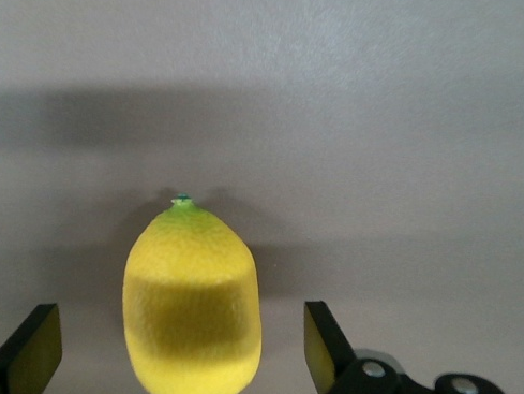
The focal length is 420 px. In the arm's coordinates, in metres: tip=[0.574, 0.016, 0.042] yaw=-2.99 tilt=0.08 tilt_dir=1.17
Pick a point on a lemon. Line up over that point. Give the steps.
Lemon: at (192, 306)
Spot straight below the gripper: (183, 308)
Gap right in the image ~ 0.004 m
Gap up in the image ~ 0.008 m
Image right, in the arm's axes = (cos(yaw), sin(yaw)) = (cos(-2.99), sin(-2.99)) = (-0.989, -0.151)
Image up, in the arm's axes = (-sin(yaw), cos(yaw)) = (0.151, -0.989)
Move = gap right * image right + gap up * image up = 0.004 * (-0.989, -0.151) + 0.008 * (0.151, -0.989) = (-0.003, -0.009) m
Target = tip + move = (0.574, 0.016) + (-0.003, -0.009) = (0.571, 0.007) m
Distance to move = sqrt((-0.003)**2 + (-0.009)**2) = 0.009 m
Lined up before moving (within 0.02 m)? 0.009 < 0.02, so yes
